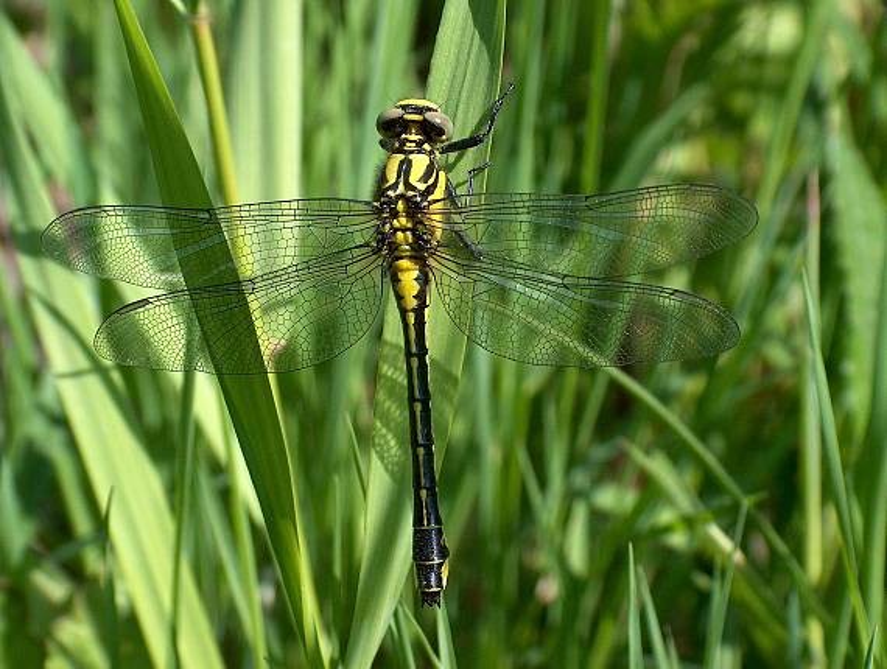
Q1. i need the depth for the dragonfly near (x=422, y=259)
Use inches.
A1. 6.6 inches.

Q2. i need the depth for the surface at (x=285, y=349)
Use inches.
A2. 6.3 inches.

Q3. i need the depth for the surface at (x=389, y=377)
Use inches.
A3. 5.7 inches.

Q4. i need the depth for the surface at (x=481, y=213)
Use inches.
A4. 6.4 inches.

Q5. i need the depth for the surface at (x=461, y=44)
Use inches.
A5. 5.3 inches.

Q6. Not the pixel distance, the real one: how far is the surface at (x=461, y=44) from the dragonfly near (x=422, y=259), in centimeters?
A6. 3.7 centimeters.

